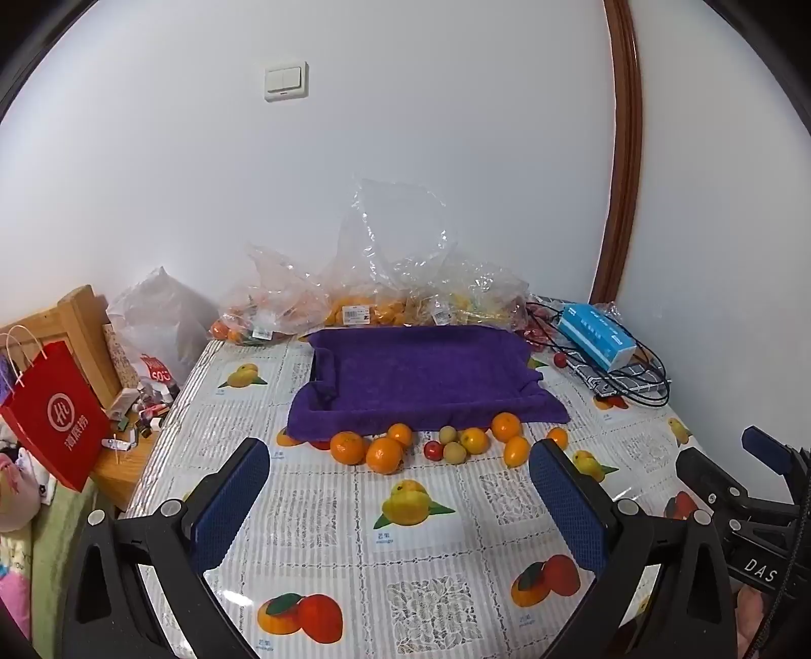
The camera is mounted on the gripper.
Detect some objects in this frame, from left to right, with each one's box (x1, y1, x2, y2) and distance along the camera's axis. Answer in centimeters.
white plastic bag: [107, 267, 217, 386]; 51.5 cm
clear plastic bag: [211, 245, 330, 345]; 49.7 cm
orange fruit: [276, 427, 303, 447]; 37.8 cm
purple towel: [287, 326, 569, 441]; 47.6 cm
orange fruit: [329, 431, 366, 465]; 34.2 cm
orange fruit: [366, 436, 403, 474]; 33.0 cm
orange fruit: [387, 423, 413, 447]; 36.7 cm
red round fruit: [423, 441, 444, 461]; 35.7 cm
orange fruit: [459, 427, 489, 455]; 35.9 cm
orange fruit: [491, 412, 522, 443]; 37.7 cm
orange fruit: [503, 436, 531, 468]; 34.8 cm
red round fruit: [543, 555, 581, 597]; 22.8 cm
orange fruit: [546, 426, 569, 450]; 36.5 cm
blue tissue pack: [558, 304, 637, 372]; 48.4 cm

